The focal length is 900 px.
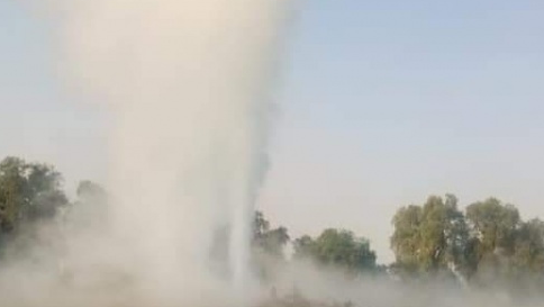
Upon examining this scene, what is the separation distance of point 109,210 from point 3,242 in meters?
25.1

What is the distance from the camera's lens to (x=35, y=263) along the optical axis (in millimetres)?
62905

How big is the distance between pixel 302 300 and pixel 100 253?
13280 mm

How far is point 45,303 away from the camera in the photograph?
170 feet

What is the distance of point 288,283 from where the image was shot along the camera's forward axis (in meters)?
70.5

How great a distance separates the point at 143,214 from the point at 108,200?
5.82 metres

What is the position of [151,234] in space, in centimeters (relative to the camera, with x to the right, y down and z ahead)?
(-718, 481, 5282)

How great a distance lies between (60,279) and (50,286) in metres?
1.04

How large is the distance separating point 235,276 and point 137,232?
21.5 ft

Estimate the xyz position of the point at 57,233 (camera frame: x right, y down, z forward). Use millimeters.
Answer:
(-16171, 6037, 66834)

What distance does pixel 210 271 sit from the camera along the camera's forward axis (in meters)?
52.4

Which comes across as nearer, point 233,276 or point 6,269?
point 233,276

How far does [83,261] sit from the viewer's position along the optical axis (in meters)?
57.4

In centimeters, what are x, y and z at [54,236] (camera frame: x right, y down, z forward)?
(-1644, 630, 6688)

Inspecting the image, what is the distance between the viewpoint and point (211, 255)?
5297 centimetres

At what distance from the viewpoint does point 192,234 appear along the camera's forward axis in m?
52.0

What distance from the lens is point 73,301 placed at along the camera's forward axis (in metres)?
51.8

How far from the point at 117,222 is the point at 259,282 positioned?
32.3 feet

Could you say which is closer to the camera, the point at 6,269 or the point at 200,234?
the point at 200,234

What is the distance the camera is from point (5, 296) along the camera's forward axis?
54.5 meters
